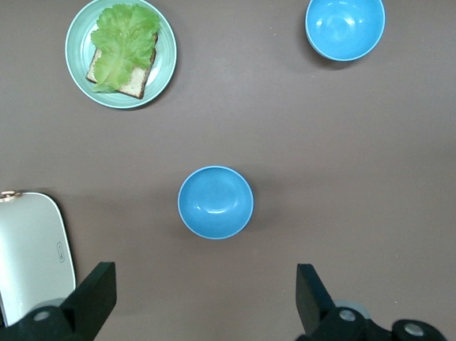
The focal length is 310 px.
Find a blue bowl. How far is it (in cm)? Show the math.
Position in the image: (346, 15)
Edge pixels: (306, 19), (385, 19)
Size in pixels = 385 - 306 = 79 px
Real size ≈ 13.0 cm
Distance from the camera = focal length · real size / size in pixels = 310 · 13.0 / 79 = 51.0 cm
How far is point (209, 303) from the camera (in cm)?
62.2
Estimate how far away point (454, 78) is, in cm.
56.4
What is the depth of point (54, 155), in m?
0.587
